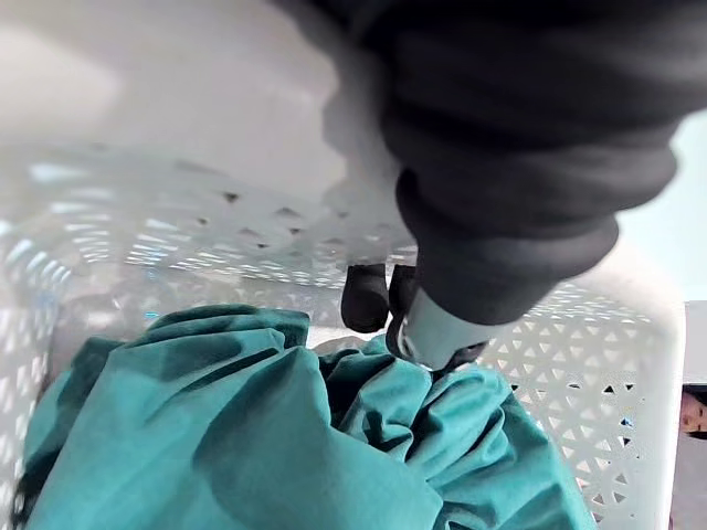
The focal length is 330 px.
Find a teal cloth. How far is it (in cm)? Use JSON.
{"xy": [210, 422], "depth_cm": 11.6}
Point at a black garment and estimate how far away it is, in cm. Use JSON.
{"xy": [534, 113], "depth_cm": 3.7}
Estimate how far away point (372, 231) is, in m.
0.098
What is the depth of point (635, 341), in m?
0.204
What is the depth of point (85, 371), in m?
0.133
